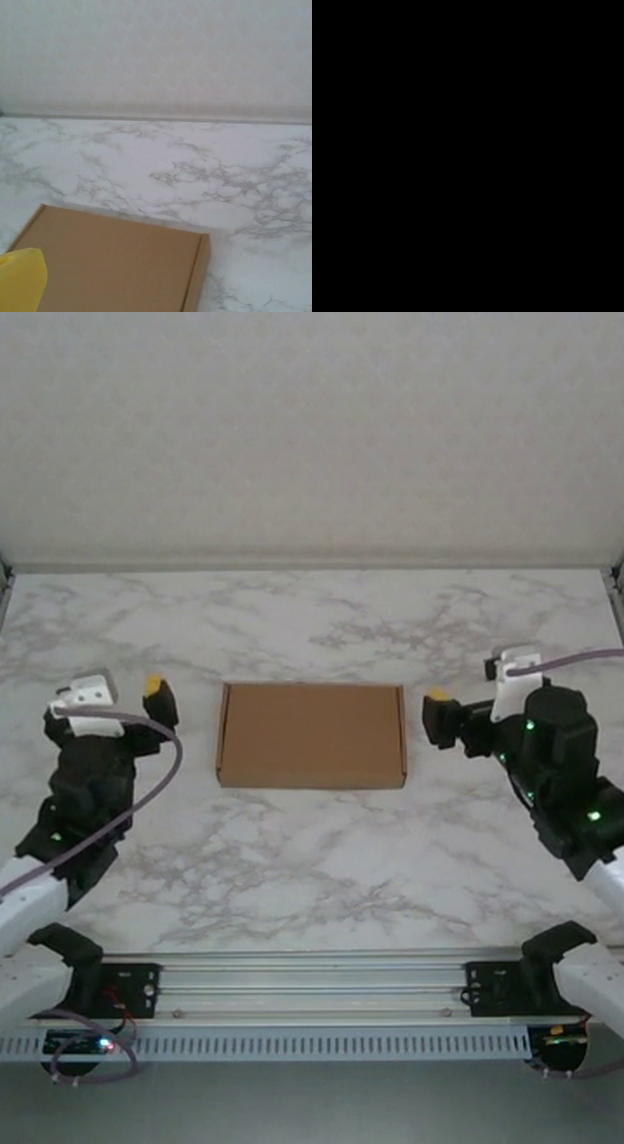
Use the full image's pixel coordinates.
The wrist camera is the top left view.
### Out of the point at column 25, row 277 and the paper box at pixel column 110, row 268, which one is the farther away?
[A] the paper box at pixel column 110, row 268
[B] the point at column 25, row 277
A

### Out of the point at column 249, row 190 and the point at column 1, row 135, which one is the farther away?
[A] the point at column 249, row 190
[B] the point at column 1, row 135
B

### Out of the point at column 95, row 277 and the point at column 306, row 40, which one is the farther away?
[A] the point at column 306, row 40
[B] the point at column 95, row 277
A

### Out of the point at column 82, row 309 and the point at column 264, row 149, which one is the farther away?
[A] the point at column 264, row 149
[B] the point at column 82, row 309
A

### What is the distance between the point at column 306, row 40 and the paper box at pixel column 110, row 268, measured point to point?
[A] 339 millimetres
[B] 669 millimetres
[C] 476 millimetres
C

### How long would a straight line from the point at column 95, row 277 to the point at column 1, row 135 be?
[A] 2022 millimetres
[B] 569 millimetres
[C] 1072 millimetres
B

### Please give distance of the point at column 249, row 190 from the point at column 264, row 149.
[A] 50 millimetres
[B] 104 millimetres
B

